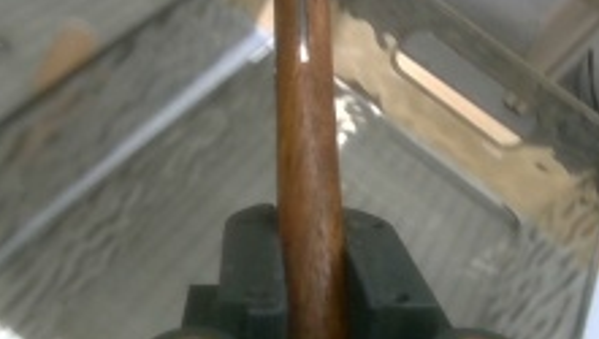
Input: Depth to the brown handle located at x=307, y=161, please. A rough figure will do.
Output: The camera is 9 cm from the brown handle located at x=307, y=161.
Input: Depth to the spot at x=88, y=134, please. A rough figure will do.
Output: The camera is 22 cm from the spot at x=88, y=134.
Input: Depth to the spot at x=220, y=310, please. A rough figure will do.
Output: The camera is 7 cm from the spot at x=220, y=310.
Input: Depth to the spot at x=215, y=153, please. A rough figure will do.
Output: The camera is 29 cm from the spot at x=215, y=153.
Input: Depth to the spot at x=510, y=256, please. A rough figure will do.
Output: The camera is 32 cm from the spot at x=510, y=256.
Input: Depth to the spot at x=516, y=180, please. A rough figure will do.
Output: The camera is 34 cm from the spot at x=516, y=180.
